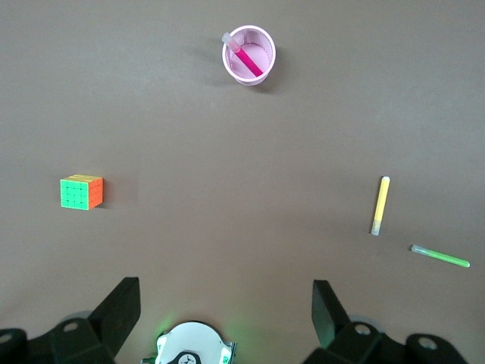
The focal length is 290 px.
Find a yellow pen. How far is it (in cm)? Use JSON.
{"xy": [384, 182], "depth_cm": 62.1}
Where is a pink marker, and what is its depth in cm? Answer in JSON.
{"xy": [228, 39], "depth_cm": 47.7}
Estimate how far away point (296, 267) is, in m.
0.683
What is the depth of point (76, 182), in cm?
60.0
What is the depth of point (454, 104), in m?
0.586
